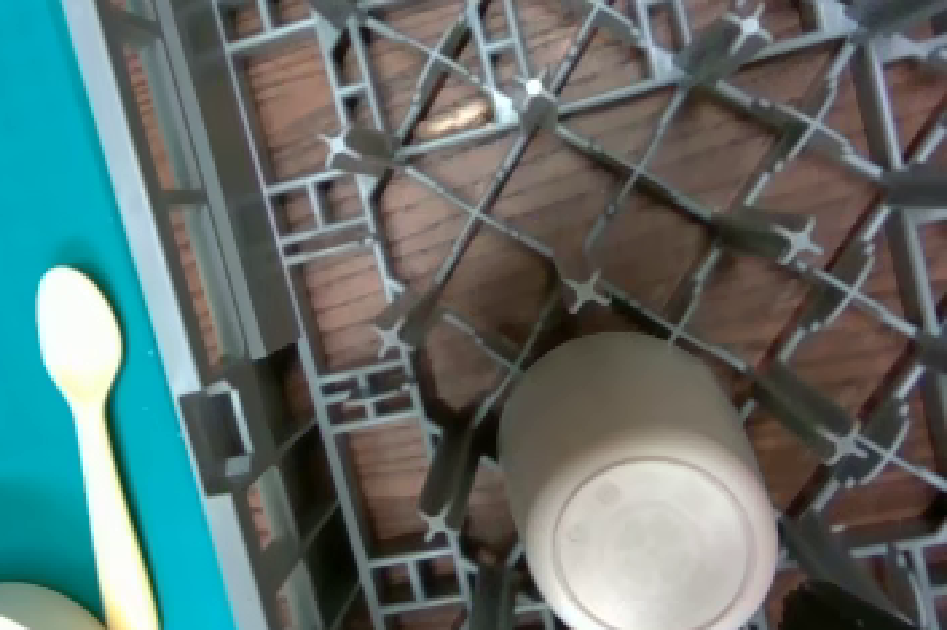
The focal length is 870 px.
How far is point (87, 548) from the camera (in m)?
0.362
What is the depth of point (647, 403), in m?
0.213
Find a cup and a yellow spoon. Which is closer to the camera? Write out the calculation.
Cup: at (626, 459), depth ~ 19.8 cm
Yellow spoon: at (73, 312), depth ~ 33.8 cm
Compare the depths: 19.8 < 33.8
Answer: cup
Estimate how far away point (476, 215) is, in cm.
30.4
